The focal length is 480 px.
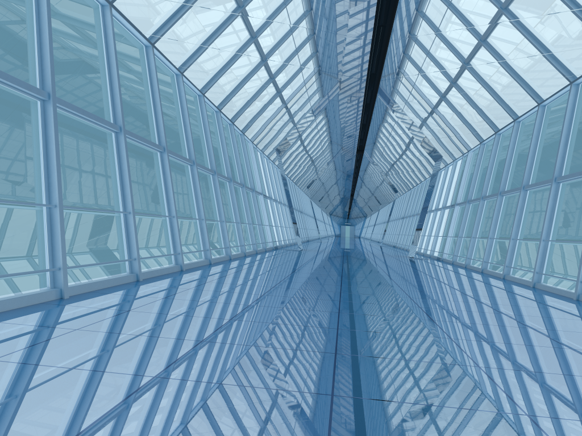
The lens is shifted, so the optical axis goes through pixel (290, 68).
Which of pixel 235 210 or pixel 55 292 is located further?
pixel 235 210

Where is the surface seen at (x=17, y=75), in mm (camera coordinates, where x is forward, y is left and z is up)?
(41036, 23289, -646)

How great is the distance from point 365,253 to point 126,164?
55.9 ft

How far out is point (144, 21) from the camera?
905cm

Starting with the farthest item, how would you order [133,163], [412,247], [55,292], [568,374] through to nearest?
[133,163]
[412,247]
[55,292]
[568,374]

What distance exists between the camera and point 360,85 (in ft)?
30.8

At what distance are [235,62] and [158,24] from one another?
1.84 meters

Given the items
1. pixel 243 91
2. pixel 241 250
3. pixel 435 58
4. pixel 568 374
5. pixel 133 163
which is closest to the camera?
pixel 568 374

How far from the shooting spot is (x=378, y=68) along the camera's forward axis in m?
8.73

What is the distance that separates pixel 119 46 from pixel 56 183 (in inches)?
1405

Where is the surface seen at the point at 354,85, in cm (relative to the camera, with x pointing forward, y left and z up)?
(948, -126, -34)

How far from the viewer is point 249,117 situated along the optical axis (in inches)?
628

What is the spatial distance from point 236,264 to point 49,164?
6520mm

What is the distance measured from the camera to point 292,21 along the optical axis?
23.6ft

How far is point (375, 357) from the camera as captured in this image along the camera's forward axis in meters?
3.47

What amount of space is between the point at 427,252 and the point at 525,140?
49.0ft

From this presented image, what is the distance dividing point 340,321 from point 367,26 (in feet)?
12.1

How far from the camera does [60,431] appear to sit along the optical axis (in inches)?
77.9

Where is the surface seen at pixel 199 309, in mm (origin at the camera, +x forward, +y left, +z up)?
(5006, 955, -2509)

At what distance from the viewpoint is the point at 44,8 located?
634cm

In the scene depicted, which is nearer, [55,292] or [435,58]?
[55,292]

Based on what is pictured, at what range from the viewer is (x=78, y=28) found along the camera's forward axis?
1645 inches
